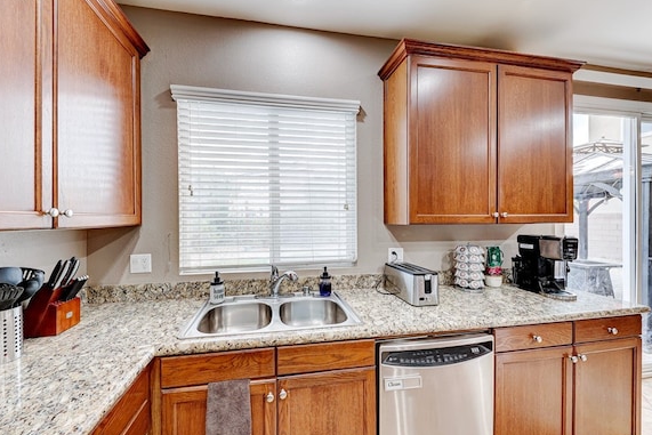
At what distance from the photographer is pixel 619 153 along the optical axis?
265 cm

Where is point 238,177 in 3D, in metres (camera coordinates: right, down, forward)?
(-0.54, -0.24, 1.81)

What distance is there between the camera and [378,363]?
1.33m

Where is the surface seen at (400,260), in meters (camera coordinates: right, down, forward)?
(0.50, 0.29, 2.08)

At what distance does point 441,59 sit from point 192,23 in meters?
1.48

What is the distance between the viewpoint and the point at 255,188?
1.84 m

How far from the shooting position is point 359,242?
2.03m

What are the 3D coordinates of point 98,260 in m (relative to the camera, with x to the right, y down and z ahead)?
(-1.29, 0.25, 1.67)

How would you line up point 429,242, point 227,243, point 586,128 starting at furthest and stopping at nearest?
point 586,128 > point 429,242 > point 227,243

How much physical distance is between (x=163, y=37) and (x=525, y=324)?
98.1 inches

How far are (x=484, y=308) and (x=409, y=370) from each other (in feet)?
1.88

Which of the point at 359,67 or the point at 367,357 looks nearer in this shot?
the point at 367,357

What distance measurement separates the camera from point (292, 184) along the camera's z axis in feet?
6.24

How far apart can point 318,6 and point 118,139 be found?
1.31 m

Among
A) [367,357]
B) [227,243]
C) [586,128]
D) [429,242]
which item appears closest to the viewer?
[367,357]

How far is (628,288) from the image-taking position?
8.65 feet

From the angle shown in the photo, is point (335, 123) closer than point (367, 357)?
No

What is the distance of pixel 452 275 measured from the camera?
2.15 metres

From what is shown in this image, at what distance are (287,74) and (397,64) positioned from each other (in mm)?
678

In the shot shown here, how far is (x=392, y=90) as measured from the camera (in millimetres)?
1930

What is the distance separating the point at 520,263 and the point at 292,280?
154 centimetres

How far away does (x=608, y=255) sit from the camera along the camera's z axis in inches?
103

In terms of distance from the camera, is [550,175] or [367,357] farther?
[550,175]
